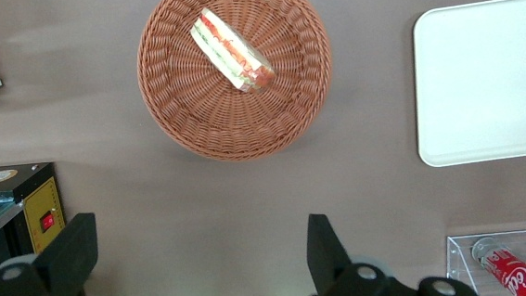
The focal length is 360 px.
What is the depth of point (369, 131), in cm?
61.3
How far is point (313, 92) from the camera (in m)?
0.554
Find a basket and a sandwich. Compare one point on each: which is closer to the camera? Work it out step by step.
Basket: pixel (183, 99), depth ≈ 59.9 cm
Sandwich: pixel (232, 50), depth ≈ 48.7 cm
Depths: 48.7 < 59.9
Closer to the camera: sandwich
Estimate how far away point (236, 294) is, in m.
0.691
